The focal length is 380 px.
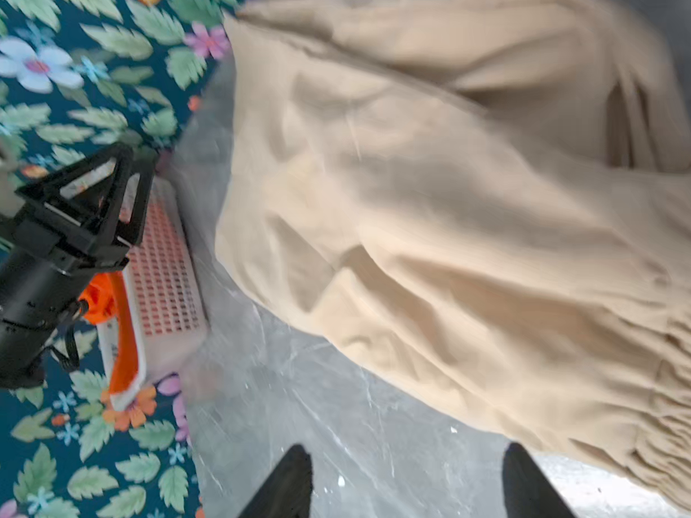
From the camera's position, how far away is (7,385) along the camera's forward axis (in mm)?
353

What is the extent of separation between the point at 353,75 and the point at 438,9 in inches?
3.25

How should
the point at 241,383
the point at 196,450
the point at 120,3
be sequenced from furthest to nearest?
1. the point at 196,450
2. the point at 241,383
3. the point at 120,3

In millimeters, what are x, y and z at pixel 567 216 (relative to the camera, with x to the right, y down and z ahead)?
(96, -17, 151)

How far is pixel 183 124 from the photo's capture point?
71.3 cm

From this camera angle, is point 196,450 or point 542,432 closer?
point 542,432

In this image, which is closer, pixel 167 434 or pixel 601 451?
pixel 601 451

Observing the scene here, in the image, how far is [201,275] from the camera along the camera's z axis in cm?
66.6

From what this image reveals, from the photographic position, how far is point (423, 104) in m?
0.238

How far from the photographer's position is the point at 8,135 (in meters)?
0.655

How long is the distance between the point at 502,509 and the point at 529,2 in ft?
1.021

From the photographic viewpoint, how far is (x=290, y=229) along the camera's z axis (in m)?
0.429

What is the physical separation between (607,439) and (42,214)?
1.304 feet

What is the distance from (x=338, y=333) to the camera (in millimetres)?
322

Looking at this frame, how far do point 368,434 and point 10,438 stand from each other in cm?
68.3

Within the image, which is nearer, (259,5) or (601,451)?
(601,451)

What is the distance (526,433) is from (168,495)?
0.826 m

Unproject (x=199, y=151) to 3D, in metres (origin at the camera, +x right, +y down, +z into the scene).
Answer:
(-0.222, -0.160, 0.627)

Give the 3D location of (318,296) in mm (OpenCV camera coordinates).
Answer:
(-21, 31, 357)

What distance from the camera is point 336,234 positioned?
36.6 centimetres

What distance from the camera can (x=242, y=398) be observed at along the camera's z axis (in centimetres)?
58.4

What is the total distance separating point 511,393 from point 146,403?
0.837 metres

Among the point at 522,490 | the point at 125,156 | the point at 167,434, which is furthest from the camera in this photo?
the point at 167,434
